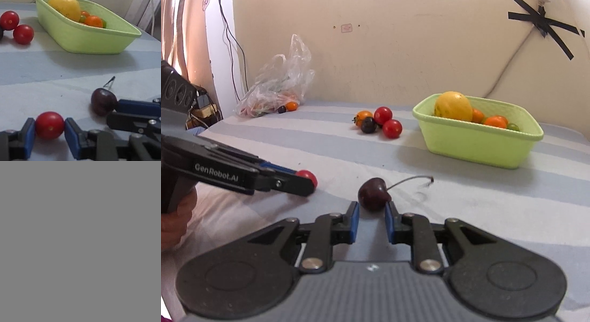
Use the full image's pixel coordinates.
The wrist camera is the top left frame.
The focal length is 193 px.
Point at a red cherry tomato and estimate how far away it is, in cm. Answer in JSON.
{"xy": [49, 125], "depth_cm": 14.2}
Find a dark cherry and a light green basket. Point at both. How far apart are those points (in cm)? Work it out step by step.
Dark cherry: at (102, 101), depth ≈ 19.4 cm
Light green basket: at (89, 40), depth ≈ 27.4 cm
Difference across the image ≈ 7.9 cm
Depth difference = 27.4 - 19.4 = 8.0 cm
Total distance = √(difference across the image² + depth difference²) = √(7.9² + 8.0²) = 11.2 cm
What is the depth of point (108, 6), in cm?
63.9
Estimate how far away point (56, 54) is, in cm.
27.8
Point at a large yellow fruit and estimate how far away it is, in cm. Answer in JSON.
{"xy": [65, 5], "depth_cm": 30.4}
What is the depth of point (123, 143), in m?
0.094
